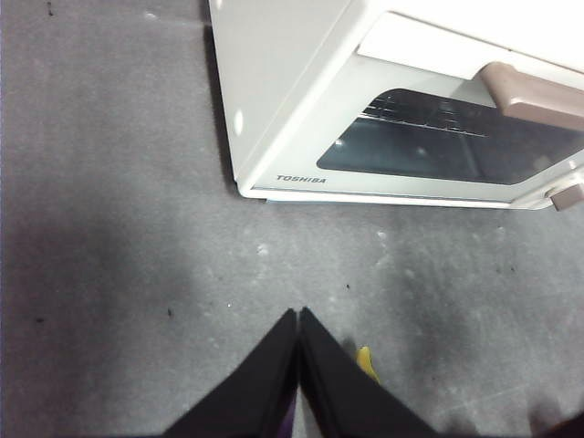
1. How far forward must the end effector still travel before its fingertips draw even with the handle @ (524,96)?
approx. 11.0 cm
2. Could you tell me the side and height adjustment to line the gripper up with the handle @ (524,96)?
11.1 cm to the right / 5.6 cm up
